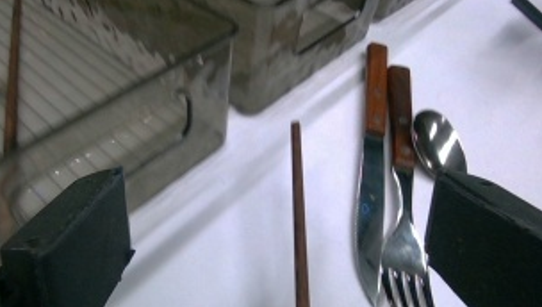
[request] Who's closer to the camera, the spot at (x=287, y=168) or the spot at (x=402, y=291)?
[reply] spot at (x=402, y=291)
[request] How far off is the spot at (x=221, y=118) from whoever took this picture? Measure in cm. No need to be exact. Digits only.
[reply] 21
[request] Can you estimate how far the spot at (x=287, y=168) is from the spot at (x=402, y=291)? Measure in cm. No need to be exact. Digits only.
[reply] 9
[request] Depth to the spot at (x=254, y=175), please. Measure in cm. No need to be exact. Digits only.
[reply] 22
[request] What depth does the camera see the spot at (x=330, y=33) at? Measure in cm. No need to be exact. Digits only.
[reply] 27
[request] Tell me the distance from the viewpoint to the spot at (x=389, y=72). Measure in cm. No need to be exact. Digits only.
[reply] 29
[request] The spot at (x=81, y=200) closer than 5 centimeters to the lens?
[reply] no
